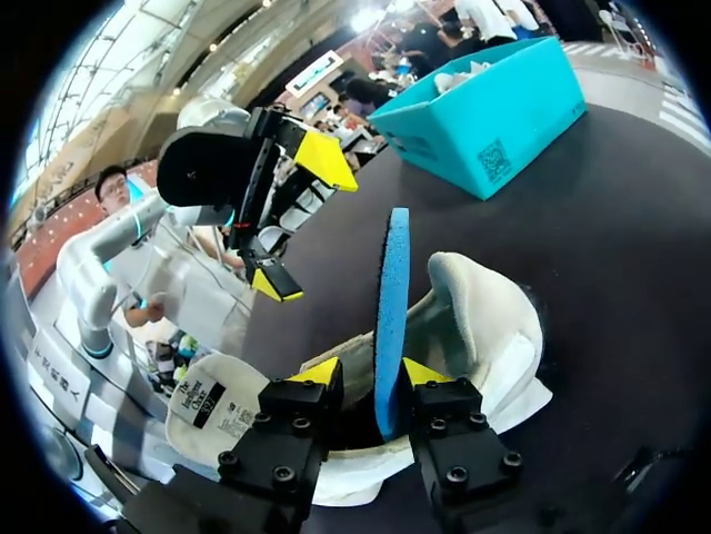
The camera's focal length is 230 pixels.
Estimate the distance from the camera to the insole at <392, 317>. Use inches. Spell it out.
three inches
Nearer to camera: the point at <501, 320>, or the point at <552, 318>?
the point at <501, 320>
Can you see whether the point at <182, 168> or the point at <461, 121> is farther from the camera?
the point at <461, 121>
